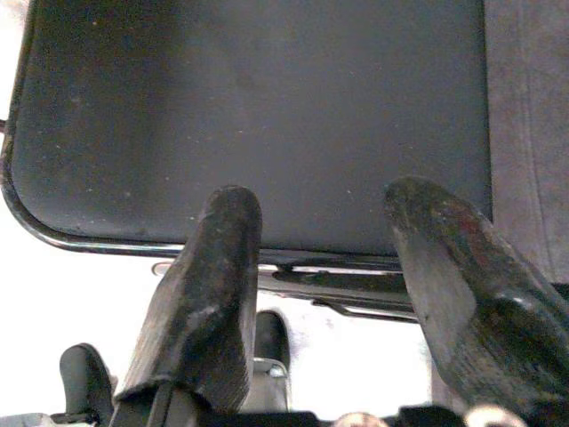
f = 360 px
The point at (x=326, y=355) has a depth from the camera of 0.644 m.
The black chair seat at (x=267, y=116) sits 0.291 m from the camera.
Seen from the camera, the point at (x=347, y=374) lies at a depth of 0.640 m.
Along the camera's viewing axis, the point at (x=12, y=345) is 0.625 m out.
